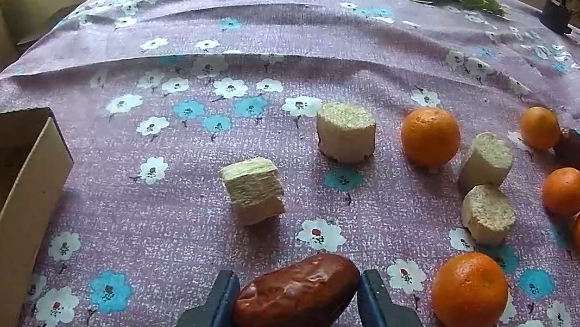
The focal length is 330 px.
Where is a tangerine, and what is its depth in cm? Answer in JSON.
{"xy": [470, 289], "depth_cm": 11.3}
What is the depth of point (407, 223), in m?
0.16
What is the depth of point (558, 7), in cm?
40.3
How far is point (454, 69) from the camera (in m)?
0.26
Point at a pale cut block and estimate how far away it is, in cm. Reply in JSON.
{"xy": [346, 127], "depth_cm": 16.9}
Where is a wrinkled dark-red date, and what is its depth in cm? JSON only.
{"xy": [286, 309], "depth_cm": 9.7}
